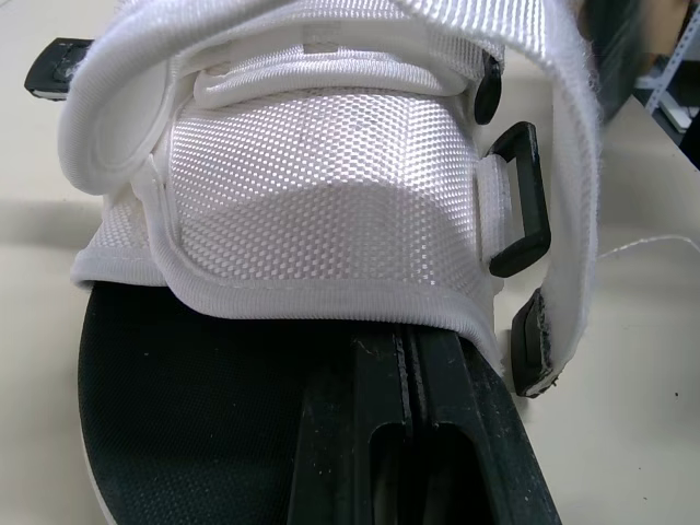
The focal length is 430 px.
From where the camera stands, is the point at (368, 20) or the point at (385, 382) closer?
the point at (385, 382)
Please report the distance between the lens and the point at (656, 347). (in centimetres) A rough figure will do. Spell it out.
thirteen centimetres
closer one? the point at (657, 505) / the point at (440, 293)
the point at (440, 293)
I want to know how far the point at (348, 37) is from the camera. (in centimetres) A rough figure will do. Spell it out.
nine centimetres
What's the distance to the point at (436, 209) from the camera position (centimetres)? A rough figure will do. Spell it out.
eight centimetres
